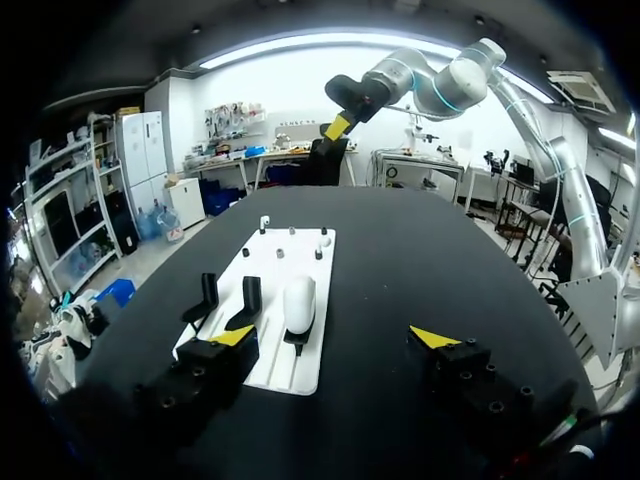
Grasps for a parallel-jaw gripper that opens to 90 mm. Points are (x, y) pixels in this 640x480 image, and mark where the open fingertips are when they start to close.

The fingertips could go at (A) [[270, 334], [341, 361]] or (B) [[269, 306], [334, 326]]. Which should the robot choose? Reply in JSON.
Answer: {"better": "B", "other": "slips"}

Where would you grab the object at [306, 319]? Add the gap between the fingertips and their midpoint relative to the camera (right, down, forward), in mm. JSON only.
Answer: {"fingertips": [[275, 314], [325, 317]], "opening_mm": 46, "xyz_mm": [-32, 58, 182]}

